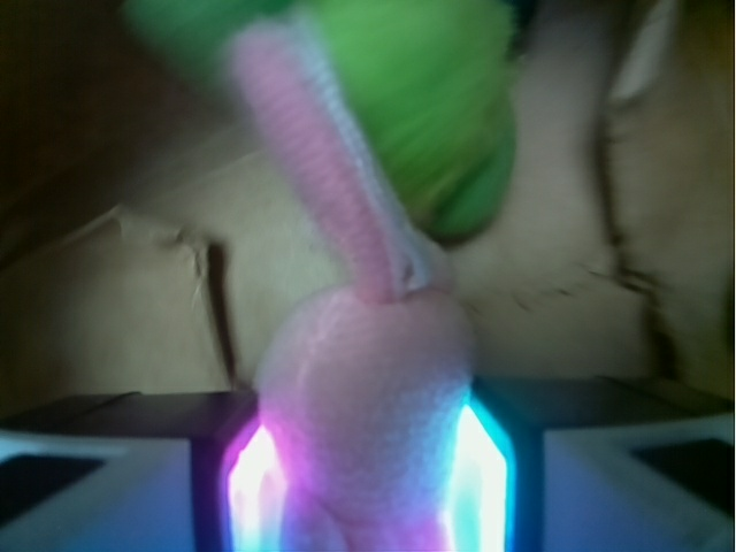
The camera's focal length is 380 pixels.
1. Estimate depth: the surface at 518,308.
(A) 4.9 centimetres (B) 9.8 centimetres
(B)
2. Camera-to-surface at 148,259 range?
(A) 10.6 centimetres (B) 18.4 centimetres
(A)
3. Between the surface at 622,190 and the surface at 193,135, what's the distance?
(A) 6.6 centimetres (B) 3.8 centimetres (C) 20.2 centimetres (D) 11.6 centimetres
(D)
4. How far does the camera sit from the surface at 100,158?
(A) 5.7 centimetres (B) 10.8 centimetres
(B)
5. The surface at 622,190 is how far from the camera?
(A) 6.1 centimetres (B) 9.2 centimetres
(B)
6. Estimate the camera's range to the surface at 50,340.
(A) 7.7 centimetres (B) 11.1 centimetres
(B)
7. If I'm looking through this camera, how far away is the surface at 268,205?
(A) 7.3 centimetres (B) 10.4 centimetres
(B)
